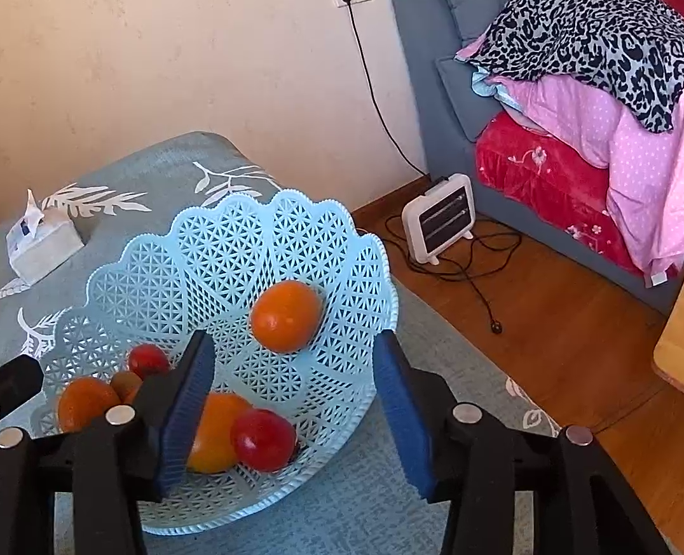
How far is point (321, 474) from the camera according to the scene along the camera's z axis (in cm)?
16.2

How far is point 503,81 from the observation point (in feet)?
3.639

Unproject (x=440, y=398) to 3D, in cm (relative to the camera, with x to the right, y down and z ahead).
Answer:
(2.4, 2.9, 8.9)

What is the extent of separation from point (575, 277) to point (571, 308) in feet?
0.467

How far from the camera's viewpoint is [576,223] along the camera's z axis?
1050 mm

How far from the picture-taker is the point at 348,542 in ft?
0.437

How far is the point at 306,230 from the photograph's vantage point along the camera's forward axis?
241mm

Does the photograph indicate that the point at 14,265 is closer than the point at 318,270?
No

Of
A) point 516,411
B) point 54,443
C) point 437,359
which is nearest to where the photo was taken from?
point 54,443

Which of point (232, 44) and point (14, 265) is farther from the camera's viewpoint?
point (232, 44)

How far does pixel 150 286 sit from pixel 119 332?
0.134 feet

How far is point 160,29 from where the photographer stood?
0.908 m

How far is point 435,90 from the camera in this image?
1341 millimetres

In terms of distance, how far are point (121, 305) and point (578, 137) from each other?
118.5 centimetres

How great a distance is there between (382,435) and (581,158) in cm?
114.8

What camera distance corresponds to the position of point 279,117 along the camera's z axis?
1244 mm

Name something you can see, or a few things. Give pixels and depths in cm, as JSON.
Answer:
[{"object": "grey sofa", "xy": [454, 35], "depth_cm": 125.5}]

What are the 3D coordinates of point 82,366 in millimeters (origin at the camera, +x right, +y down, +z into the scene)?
(-163, 61, 206)
